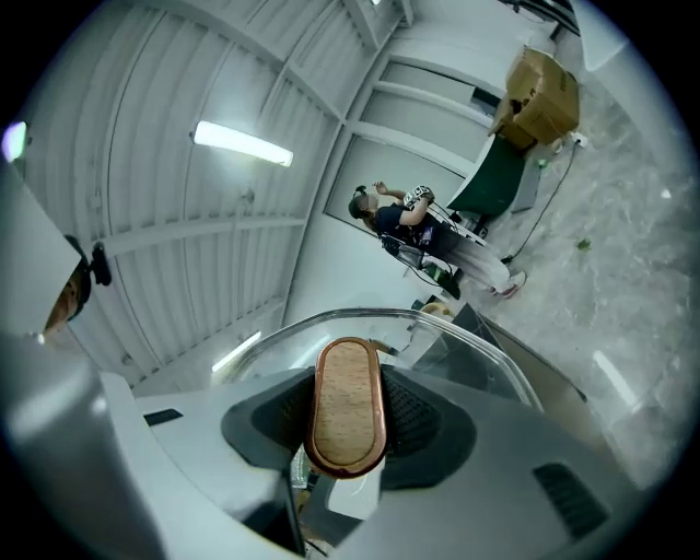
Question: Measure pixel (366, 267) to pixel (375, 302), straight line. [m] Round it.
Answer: 0.7 metres

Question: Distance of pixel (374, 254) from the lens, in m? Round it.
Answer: 2.8 metres

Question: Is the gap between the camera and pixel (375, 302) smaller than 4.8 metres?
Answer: Yep

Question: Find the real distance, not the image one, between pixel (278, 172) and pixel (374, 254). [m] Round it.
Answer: 2.0 metres

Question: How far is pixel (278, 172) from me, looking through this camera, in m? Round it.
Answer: 1.9 metres

